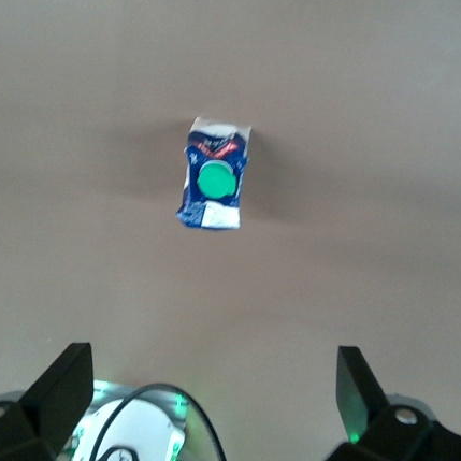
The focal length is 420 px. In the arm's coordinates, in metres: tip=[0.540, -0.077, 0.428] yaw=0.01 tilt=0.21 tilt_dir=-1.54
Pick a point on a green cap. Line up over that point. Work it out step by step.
Green cap: pixel (216, 182)
Where the gripper would land: (230, 189)
Error right in the picture ≈ -0.013 m
Error up in the picture ≈ 0.007 m
Picture right, in the arm's axes = (cos(yaw), sin(yaw)) = (cos(0.01), sin(0.01)) = (1.000, 0.010)
Picture up, in the arm's axes = (-sin(yaw), cos(yaw)) = (-0.010, 1.000)
Move = error right * picture right + error up * picture up = -0.013 * (1.000, 0.010) + 0.007 * (-0.010, 1.000) = (-0.013, 0.007) m
Target = tip + move = (0.540, -0.077) + (-0.013, 0.007) = (0.527, -0.070) m
Distance to move = sqrt((-0.013)^2 + 0.007^2) = 0.015 m
Lined up before the move (within 0.02 m)? 0.015 < 0.02, so yes
